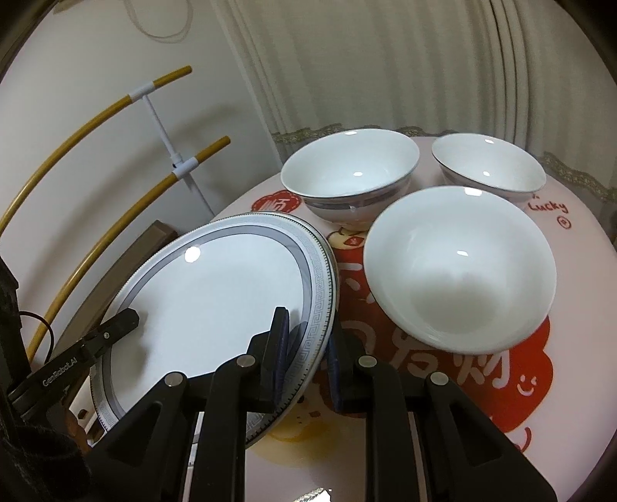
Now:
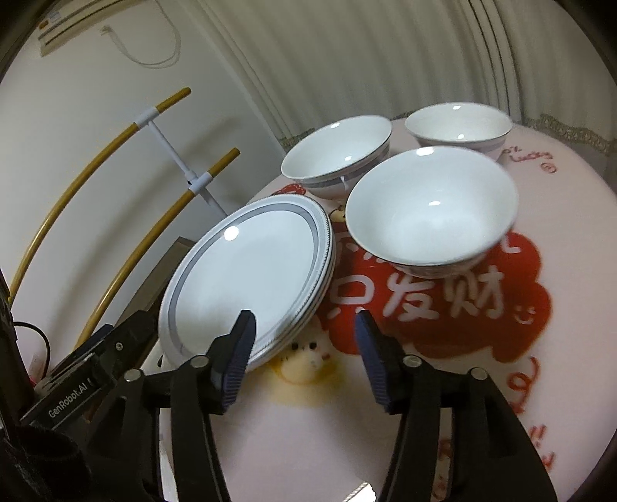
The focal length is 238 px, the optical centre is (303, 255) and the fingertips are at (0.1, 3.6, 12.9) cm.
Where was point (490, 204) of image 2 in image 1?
[525, 270]
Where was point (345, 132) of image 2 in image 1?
[361, 145]
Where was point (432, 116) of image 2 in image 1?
[461, 145]
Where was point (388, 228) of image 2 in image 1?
[406, 276]
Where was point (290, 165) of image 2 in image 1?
[290, 173]
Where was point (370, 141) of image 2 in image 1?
[389, 164]
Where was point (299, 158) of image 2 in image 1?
[302, 166]
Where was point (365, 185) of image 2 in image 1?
[391, 219]
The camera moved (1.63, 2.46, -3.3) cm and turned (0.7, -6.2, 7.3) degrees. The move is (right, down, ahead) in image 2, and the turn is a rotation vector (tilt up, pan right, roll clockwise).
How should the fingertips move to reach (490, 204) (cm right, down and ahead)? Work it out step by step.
In image 1: (525, 270)
Lens distortion: too large to triangulate
Estimated depth ~ 11.3 cm
Right of the camera ~ 11.8 cm
Down from the camera ~ -3.2 cm
From the fingertips = (right, down, depth) - fingertips = (11.8, -3.2, 11.3) - (0.1, 3.6, 12.9) = (11.7, -6.8, -1.6) cm
Is that point where the fingertips would close? no
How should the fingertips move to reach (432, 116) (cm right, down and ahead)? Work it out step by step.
In image 1: (461, 145)
Lens distortion: large, but it mostly cancels out here
Without the rotation = (461, 145) rotated by (-0.7, 6.2, -7.3) degrees = (483, 118)
Disparity in x = 483 - 432 = 51 px
Pixels from centre = 483 - 303 = 180 px
Depth = (focal length * move right - pixels from centre * move ahead) / disparity = (238 * 1.63 - 180 * (-3.3)) / 51 = (387.94 - (-594)) / 51 = 981.94 / 51 = 19.3 cm
Right of the camera ~ 13.6 cm
Down from the camera ~ -14.7 cm
From the fingertips = (right, down, depth) - fingertips = (13.6, -14.7, 19.3) - (0.1, 3.6, 12.9) = (13.5, -18.3, 6.4) cm
Is that point where the fingertips would close? no
